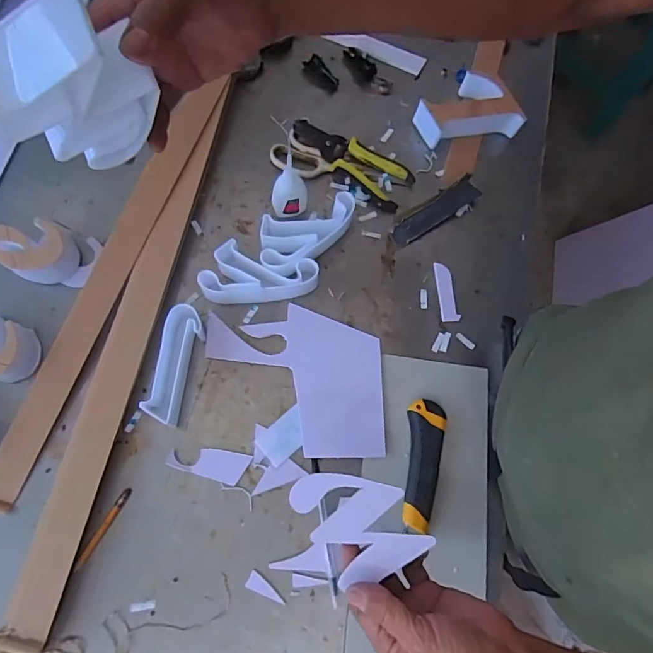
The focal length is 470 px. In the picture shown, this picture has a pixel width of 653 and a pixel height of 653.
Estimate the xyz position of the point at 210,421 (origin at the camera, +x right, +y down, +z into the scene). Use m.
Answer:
(-0.130, 0.106, 0.525)

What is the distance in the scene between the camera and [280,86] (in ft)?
2.117

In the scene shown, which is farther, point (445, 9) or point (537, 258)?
point (537, 258)

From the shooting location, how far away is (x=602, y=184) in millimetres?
1674

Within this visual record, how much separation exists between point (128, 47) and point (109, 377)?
38.7cm

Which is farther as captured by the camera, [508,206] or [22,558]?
[508,206]

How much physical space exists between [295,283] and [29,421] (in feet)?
1.091

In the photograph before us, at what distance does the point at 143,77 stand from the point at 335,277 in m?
0.364

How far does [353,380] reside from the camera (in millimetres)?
550

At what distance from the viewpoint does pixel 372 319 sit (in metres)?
0.572

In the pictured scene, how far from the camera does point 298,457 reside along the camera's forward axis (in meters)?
0.520

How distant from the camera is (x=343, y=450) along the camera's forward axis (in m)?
0.523

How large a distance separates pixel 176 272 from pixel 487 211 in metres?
0.415

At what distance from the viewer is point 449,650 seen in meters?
0.337

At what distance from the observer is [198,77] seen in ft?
1.077

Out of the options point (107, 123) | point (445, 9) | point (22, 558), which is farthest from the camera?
point (22, 558)

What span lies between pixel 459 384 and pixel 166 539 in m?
0.363

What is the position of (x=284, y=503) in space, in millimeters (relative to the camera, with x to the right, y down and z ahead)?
(-45, 188, 508)

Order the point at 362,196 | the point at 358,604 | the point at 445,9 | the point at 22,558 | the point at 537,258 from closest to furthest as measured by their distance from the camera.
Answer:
the point at 445,9, the point at 358,604, the point at 22,558, the point at 362,196, the point at 537,258

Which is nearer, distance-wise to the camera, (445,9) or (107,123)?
(107,123)

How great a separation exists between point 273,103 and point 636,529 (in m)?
0.608

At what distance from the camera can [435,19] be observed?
1.138 feet

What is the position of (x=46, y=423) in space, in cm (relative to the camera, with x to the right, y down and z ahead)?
(-31.1, 10.8, 51.8)
